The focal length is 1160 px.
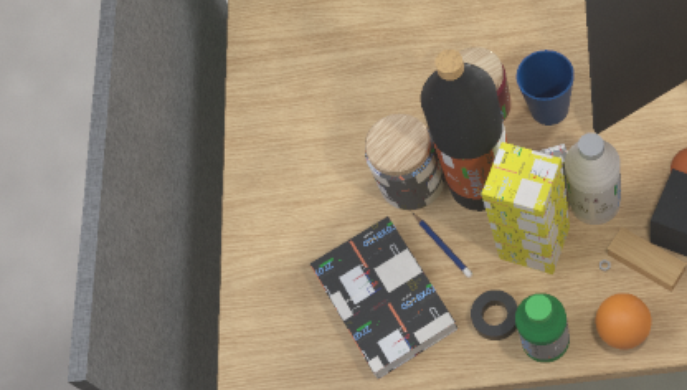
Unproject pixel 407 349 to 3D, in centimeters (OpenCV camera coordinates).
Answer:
(7.8, 18.8, 142.5)

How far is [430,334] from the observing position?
142.6 centimetres

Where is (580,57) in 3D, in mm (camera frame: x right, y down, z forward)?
(325, -189, 1568)

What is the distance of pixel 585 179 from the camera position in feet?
4.46

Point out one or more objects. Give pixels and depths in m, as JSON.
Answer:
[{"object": "bottle", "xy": [593, 179], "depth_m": 1.356}, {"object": "cup", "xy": [547, 81], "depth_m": 1.533}, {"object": "book", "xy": [383, 298], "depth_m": 1.459}]

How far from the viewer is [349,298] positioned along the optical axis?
146.9cm

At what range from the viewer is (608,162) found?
4.434ft

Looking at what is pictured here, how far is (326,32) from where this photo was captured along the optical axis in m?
1.68

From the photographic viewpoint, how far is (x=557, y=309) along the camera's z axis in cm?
133.0

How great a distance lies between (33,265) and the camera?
2.66 meters

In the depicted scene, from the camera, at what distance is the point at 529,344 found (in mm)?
1356
